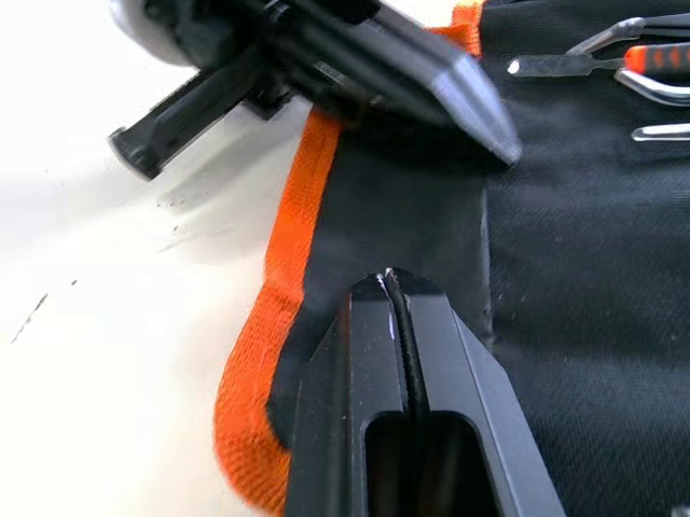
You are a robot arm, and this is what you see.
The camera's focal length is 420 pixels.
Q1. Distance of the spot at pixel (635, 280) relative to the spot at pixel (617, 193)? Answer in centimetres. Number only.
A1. 2.6

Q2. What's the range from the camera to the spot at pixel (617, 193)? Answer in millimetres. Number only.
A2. 105

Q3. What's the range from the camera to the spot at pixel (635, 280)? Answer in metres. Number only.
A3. 0.091

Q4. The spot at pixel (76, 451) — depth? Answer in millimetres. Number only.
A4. 91

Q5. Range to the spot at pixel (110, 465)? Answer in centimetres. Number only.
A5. 8.8

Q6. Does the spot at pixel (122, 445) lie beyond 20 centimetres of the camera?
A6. No.

